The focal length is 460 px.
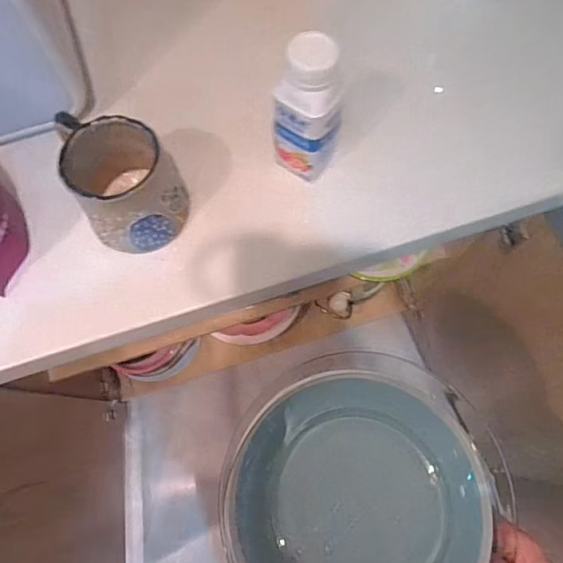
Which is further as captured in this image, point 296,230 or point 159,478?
point 159,478

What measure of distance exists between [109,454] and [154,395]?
0.772 ft

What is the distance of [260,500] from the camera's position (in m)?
0.366

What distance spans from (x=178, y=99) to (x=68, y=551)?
28.93 inches

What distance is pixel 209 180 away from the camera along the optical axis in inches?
18.34

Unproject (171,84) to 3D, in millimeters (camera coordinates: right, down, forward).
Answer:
(-118, -211, 497)

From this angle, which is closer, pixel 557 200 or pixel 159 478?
pixel 557 200

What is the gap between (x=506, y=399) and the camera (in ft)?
2.666

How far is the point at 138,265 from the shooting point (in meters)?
0.438

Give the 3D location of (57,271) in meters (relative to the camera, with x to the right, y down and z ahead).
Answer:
(-0.212, -0.009, 0.439)

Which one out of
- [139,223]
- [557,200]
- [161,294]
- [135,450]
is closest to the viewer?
[139,223]

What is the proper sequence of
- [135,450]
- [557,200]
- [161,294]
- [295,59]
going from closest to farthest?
[295,59]
[161,294]
[557,200]
[135,450]

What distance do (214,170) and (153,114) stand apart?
3.46 inches

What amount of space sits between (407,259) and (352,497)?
51.7 cm

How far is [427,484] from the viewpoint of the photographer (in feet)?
1.203

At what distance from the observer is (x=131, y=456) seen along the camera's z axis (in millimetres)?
1140

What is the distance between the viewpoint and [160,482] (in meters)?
1.174

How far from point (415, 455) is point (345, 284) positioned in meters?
0.497

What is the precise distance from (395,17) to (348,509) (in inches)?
20.71

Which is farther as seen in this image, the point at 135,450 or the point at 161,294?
the point at 135,450

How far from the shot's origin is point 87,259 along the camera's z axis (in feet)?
1.440

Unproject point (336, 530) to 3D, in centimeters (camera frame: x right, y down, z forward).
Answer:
(4.3, 19.6, 36.6)

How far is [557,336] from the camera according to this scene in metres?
0.606
